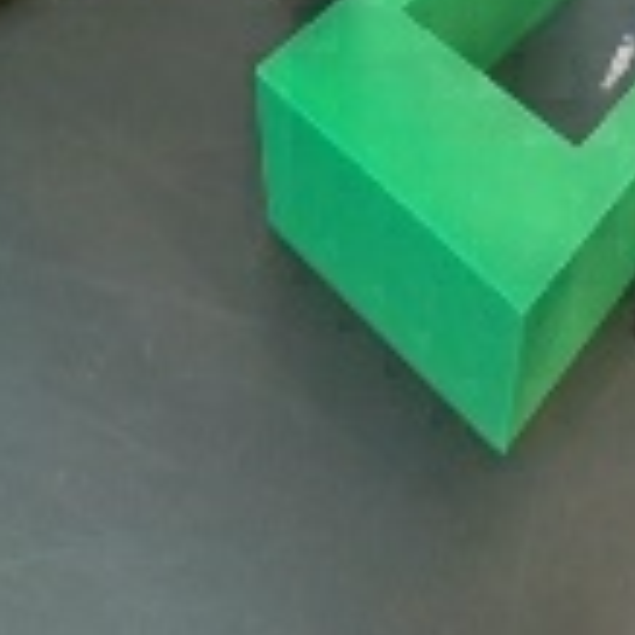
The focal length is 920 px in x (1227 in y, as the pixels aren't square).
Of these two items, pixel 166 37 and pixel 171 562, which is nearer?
pixel 171 562

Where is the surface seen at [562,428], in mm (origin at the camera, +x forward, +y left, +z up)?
(161, -44, -15)

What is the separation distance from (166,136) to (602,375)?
0.099m

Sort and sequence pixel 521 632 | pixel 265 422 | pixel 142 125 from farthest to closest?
pixel 142 125, pixel 265 422, pixel 521 632

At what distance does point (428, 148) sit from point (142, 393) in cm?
6.1

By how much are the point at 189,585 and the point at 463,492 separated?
0.047m

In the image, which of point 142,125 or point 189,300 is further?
point 142,125

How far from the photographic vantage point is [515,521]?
0.501ft

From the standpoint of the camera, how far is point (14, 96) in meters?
0.207

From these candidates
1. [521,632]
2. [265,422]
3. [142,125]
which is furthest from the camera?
[142,125]

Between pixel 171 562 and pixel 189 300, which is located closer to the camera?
pixel 171 562

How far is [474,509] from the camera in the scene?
15.4 centimetres

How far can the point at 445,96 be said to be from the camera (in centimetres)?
15.9

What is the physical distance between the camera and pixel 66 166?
0.644 ft

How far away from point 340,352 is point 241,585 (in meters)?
0.038

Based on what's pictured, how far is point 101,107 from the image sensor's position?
0.671ft

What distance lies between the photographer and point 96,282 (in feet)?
0.594

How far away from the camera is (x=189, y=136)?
199 mm

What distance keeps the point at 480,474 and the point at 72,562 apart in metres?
0.068

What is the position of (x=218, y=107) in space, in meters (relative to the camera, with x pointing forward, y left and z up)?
(0.204, 0.021, 0.035)

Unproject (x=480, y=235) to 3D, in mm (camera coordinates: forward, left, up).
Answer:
(144, -26, 10)

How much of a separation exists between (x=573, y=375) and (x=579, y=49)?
0.072 meters

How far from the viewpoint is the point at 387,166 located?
0.497 ft
